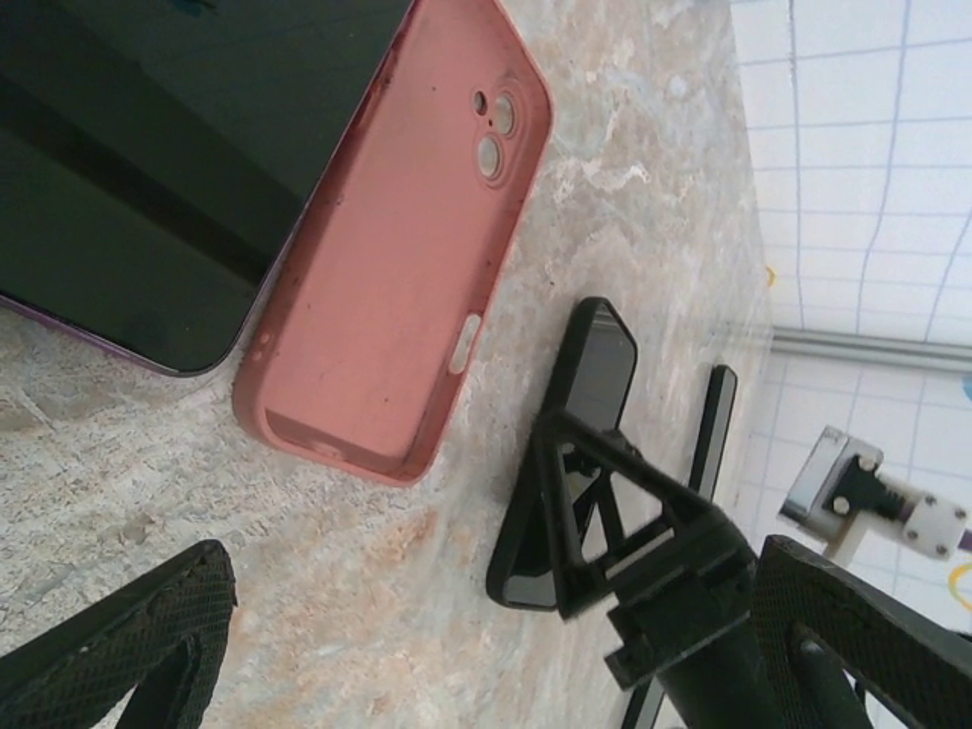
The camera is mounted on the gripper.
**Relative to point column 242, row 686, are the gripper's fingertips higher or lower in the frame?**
In the frame, the gripper's fingertips appear higher than point column 242, row 686.

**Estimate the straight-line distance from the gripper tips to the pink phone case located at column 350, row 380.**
About 86 mm from the pink phone case located at column 350, row 380.

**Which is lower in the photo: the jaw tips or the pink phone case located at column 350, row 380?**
The jaw tips are lower in the photo.

